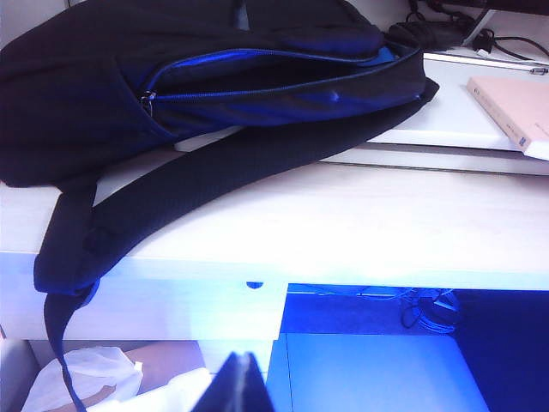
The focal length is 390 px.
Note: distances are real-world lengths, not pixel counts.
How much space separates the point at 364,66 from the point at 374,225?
0.147 meters

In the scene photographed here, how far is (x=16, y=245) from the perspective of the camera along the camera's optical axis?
28.3 cm

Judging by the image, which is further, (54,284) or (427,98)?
(427,98)

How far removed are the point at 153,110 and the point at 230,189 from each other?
9.0cm

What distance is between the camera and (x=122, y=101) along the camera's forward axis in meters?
0.311

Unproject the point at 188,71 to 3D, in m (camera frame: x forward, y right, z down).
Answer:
(0.315, -0.075, -0.109)

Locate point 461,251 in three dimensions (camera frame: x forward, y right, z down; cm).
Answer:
(34.5, 15.8, 4.0)

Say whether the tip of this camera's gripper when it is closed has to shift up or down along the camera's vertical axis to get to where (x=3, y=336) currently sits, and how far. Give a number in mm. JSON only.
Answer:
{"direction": "down", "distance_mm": 93}

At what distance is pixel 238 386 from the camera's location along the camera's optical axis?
0.081 m

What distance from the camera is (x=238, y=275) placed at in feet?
1.010

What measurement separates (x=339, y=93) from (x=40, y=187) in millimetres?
268

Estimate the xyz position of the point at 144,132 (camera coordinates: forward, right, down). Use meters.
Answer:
(0.331, -0.116, -0.063)

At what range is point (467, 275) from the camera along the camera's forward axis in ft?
1.083

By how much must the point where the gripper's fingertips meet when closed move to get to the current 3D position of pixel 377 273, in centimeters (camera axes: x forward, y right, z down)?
(22.8, 8.9, 1.7)

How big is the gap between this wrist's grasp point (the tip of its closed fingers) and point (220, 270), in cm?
21.2

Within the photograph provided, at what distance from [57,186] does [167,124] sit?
109 millimetres

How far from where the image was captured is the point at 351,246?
0.328 meters

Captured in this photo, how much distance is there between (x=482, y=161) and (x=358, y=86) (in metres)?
0.199

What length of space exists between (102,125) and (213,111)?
91mm

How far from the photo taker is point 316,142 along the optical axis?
361 millimetres

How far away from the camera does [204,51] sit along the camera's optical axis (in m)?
0.312

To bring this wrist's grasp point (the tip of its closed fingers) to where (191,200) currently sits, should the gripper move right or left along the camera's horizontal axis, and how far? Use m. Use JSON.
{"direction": "left", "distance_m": 0.067}

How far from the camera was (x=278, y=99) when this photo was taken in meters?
0.332
